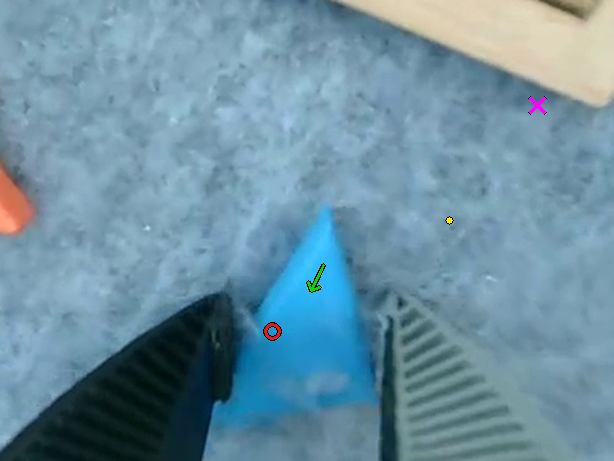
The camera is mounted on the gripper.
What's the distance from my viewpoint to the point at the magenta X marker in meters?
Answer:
About 0.105 m
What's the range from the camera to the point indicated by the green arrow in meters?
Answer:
About 0.108 m
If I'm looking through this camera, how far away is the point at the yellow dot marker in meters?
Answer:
About 0.113 m
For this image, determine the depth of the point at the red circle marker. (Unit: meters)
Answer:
About 0.112 m
